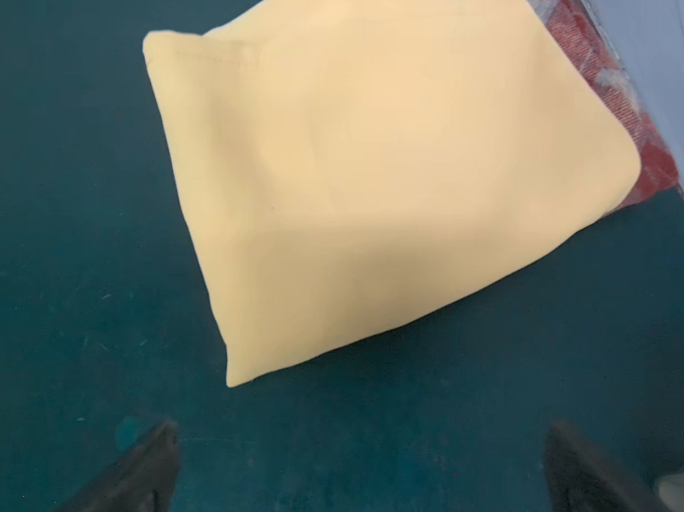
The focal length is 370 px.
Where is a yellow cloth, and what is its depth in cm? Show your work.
Position in the image: (398, 148)
Edges: (186, 221), (559, 48)
Size in the image = √((559 - 186)² + (221 - 48)²) = 411 px
Real size ≈ 23.7 cm
Distance = focal length × real size / size in the image = 370 × 23.7 / 411 = 21.3 cm
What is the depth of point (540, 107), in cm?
21.8
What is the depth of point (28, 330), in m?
0.212
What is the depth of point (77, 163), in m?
0.256
